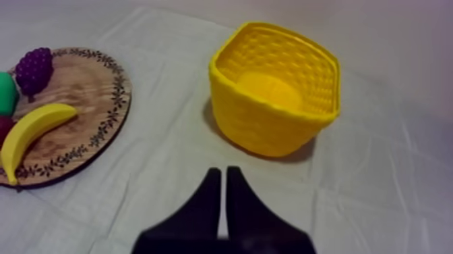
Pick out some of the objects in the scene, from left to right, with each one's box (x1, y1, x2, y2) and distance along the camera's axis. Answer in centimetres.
- yellow toy banana: [1, 103, 77, 185], 30.1 cm
- round wooden board: [13, 48, 131, 188], 40.2 cm
- purple toy grapes: [16, 48, 54, 100], 33.7 cm
- yellow basket: [210, 22, 340, 157], 48.8 cm

